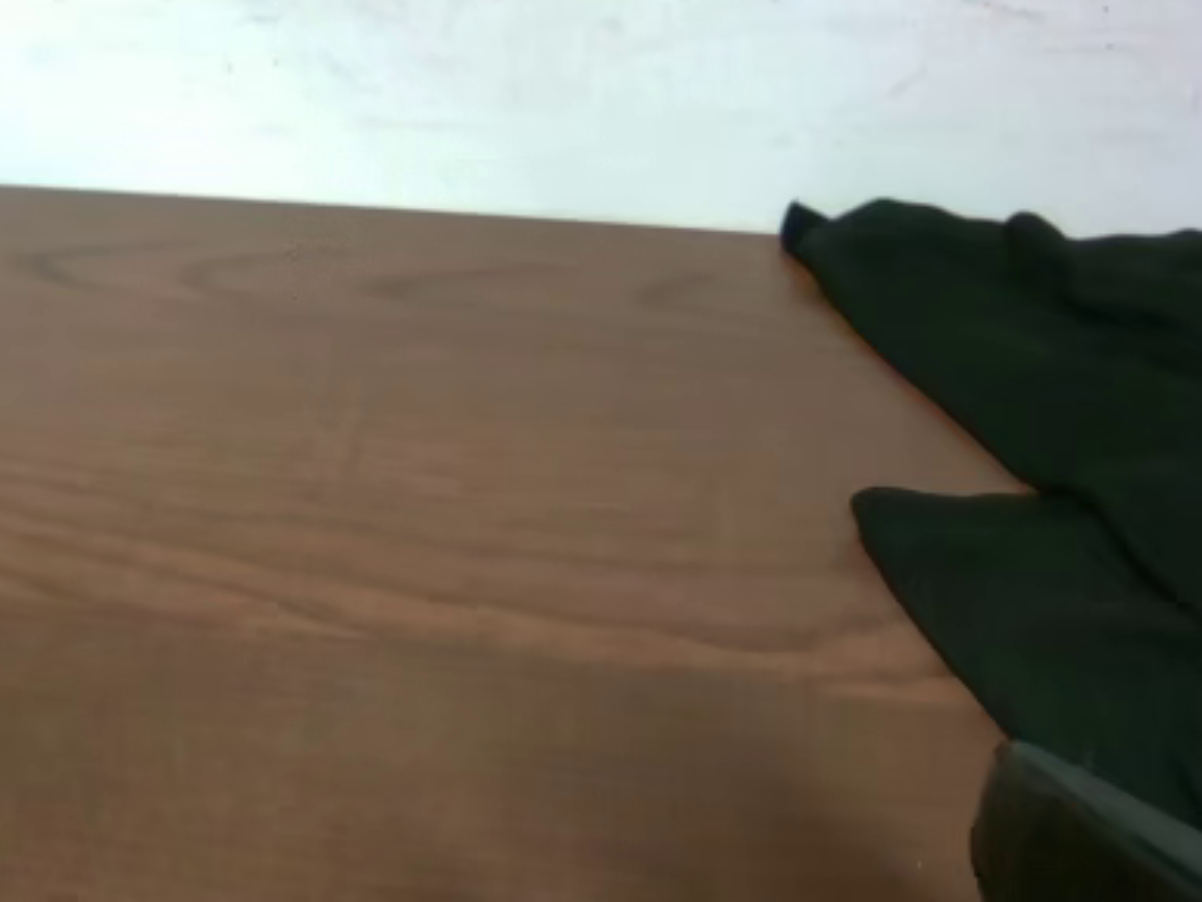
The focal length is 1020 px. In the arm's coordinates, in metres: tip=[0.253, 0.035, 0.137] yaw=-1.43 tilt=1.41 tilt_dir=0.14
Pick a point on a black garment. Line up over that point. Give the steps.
Black garment: at (1197, 616)
Where the gripper would land: below the image
Error right in the image ≈ 0.231 m
Error up in the image ≈ 0.184 m
Image right, in the arm's axes = (cos(yaw), sin(yaw)) = (cos(-1.43), sin(-1.43)) = (0.140, -0.990)
Image up, in the arm's axes = (-sin(yaw), cos(yaw)) = (0.990, 0.140)
Move = error right · image right + error up · image up = 0.231 · (0.140, -0.990) + 0.184 · (0.990, 0.140) = (0.214, -0.203) m
Target = tip + move = (0.253, 0.035) + (0.214, -0.203) = (0.467, -0.168) m
Distance to move = √(0.214² + (-0.203)²) = 0.295 m
Already lined up (within 0.02 m)? 0.295 ≥ 0.02, so no
